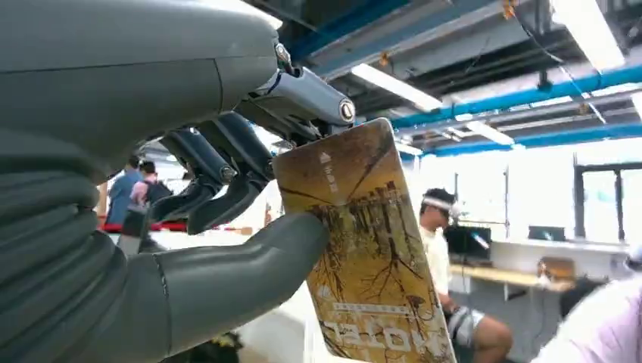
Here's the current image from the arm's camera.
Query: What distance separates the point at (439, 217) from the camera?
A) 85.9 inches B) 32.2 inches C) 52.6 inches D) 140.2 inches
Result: A) 85.9 inches
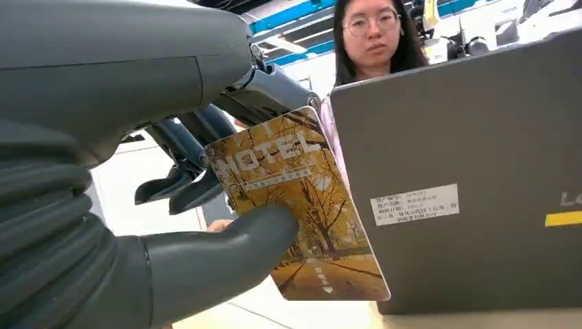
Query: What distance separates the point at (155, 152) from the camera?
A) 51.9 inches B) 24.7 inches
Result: B) 24.7 inches
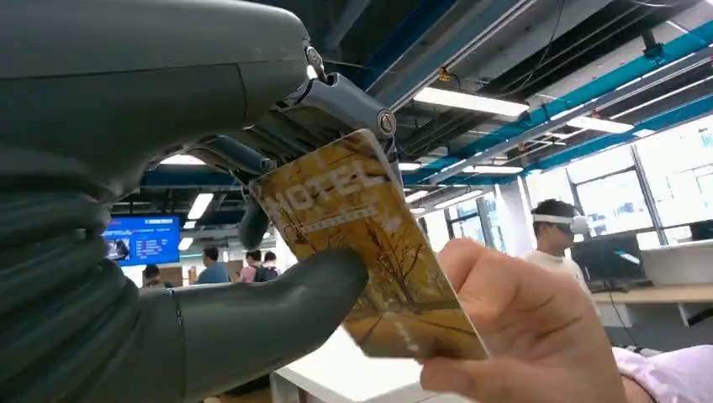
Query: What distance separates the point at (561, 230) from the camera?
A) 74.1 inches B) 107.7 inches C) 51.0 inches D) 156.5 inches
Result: A) 74.1 inches
